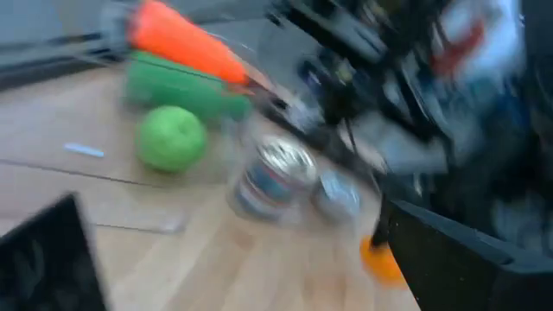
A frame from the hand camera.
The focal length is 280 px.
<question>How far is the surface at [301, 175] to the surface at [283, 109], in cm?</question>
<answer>roughly 28.4 cm</answer>
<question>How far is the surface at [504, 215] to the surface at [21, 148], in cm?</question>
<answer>roughly 49.9 cm</answer>
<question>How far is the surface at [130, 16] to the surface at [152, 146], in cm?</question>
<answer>roughly 19.4 cm</answer>
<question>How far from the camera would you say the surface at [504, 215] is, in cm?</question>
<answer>roughly 28.7 cm</answer>
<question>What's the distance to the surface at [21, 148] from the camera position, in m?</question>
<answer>roughly 0.280 m</answer>
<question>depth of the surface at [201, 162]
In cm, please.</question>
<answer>roughly 39.5 cm</answer>
